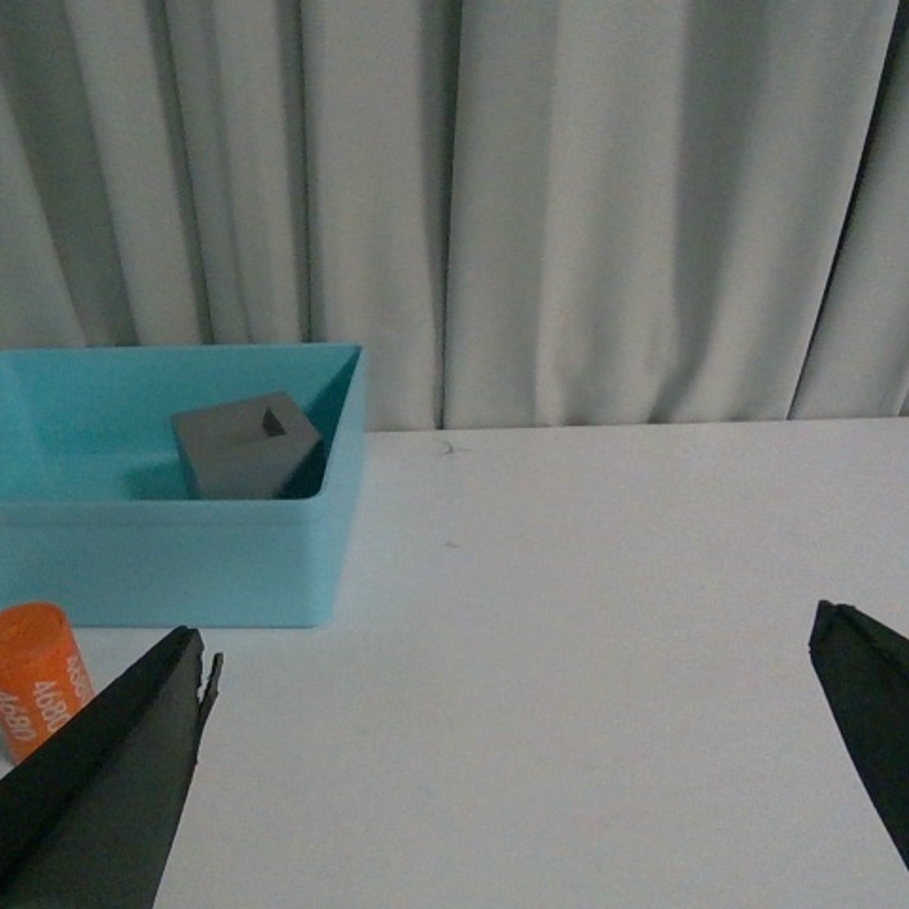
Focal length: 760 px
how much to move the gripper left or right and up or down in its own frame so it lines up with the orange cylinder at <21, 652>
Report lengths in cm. Go 19.7 cm left and 18.8 cm down.
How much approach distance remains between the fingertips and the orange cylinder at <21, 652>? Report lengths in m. The orange cylinder at <21, 652> is 0.189 m ahead.
